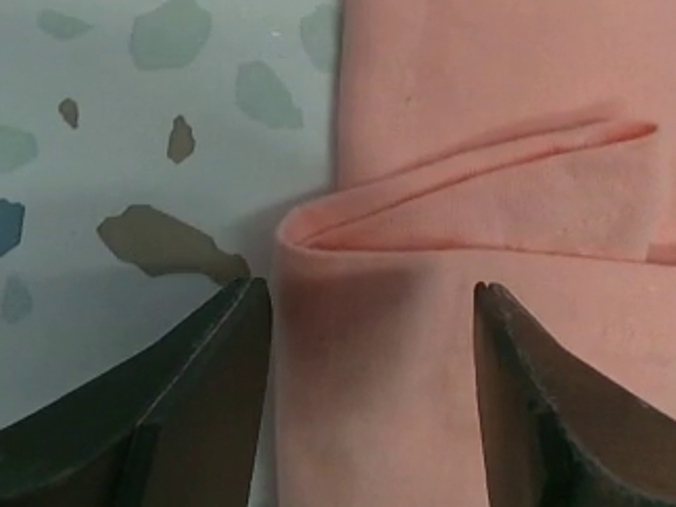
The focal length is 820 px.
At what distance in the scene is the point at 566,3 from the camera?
0.172 metres

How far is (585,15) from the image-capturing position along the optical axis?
6.87 inches

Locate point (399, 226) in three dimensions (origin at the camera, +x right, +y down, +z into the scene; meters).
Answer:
(0.013, -0.006, 0.165)

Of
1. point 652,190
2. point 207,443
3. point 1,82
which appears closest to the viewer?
point 207,443

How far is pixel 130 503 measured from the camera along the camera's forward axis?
0.247ft

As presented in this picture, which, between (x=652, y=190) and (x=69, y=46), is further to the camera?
(x=652, y=190)

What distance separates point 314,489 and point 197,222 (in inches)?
2.41

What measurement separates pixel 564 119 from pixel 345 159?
0.166 ft

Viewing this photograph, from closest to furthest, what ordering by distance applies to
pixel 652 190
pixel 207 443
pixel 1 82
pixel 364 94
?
pixel 207 443 < pixel 1 82 < pixel 364 94 < pixel 652 190

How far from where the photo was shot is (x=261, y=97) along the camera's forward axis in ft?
0.513

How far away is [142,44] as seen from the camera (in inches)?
5.69

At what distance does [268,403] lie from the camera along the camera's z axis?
0.174m

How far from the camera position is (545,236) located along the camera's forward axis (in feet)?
0.585

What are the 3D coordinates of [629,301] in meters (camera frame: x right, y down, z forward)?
(0.069, 0.011, 0.190)

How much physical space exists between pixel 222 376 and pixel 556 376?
0.139 feet

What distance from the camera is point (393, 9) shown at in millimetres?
159

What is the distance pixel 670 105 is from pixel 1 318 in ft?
0.497

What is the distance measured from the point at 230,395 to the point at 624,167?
0.108 meters

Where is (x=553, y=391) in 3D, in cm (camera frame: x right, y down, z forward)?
(2.5, 1.6, 9.3)

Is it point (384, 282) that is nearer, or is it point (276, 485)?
point (384, 282)

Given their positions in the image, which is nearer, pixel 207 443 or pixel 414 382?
pixel 207 443

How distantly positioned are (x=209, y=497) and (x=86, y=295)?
63mm

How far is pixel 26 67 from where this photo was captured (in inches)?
5.46
